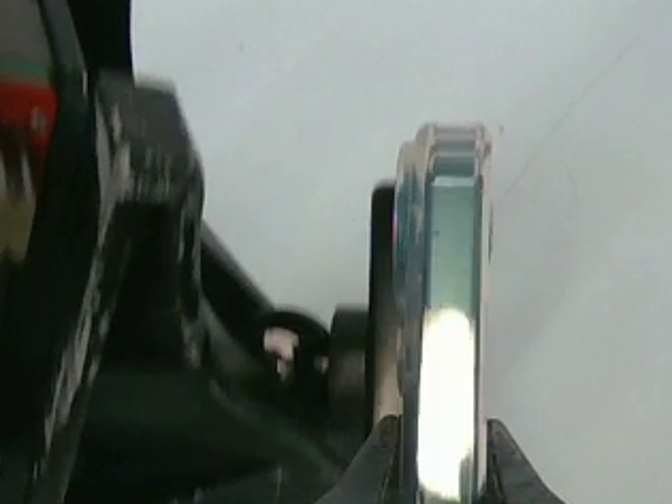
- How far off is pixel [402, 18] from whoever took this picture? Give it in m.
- ~0.491 metres
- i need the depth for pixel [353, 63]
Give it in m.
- ~0.474 metres
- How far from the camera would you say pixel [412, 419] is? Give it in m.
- ~0.111 metres
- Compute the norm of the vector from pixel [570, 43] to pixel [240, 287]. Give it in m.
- ~0.340 metres
